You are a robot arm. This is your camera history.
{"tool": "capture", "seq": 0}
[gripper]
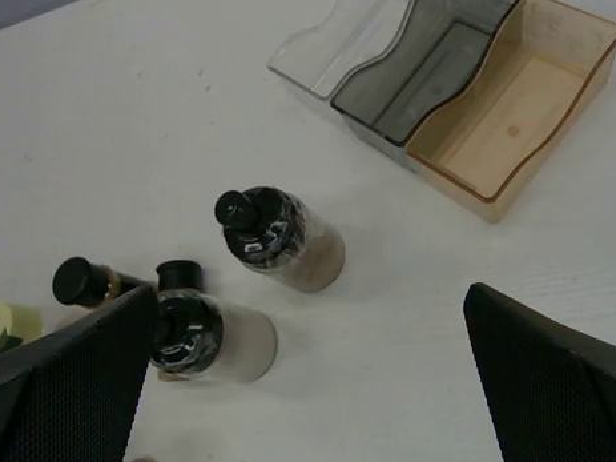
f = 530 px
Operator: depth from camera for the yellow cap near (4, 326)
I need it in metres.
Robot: 0.437
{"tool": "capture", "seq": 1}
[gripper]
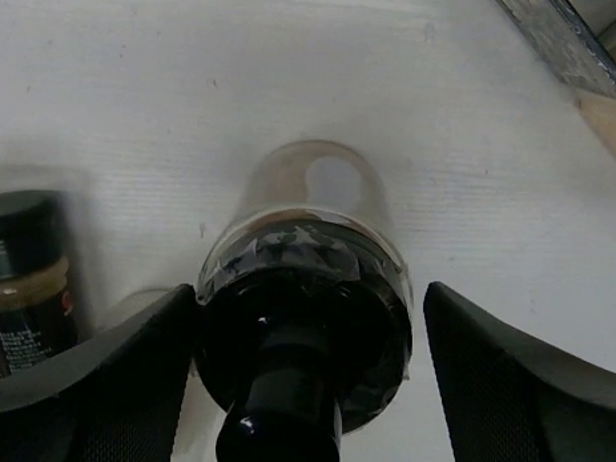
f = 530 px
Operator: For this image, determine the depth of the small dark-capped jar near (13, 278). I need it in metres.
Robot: 0.211
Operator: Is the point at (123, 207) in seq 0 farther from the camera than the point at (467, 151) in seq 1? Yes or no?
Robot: Yes
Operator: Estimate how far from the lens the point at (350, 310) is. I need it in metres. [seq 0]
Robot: 0.441
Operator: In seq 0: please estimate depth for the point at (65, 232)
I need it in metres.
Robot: 0.589
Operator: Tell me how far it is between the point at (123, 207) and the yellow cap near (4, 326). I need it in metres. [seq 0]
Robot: 0.177
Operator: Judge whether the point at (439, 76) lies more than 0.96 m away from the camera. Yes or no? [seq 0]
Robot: No
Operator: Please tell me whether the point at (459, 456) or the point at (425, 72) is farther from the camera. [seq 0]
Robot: point at (425, 72)
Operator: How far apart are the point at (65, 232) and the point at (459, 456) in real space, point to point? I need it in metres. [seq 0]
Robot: 0.465
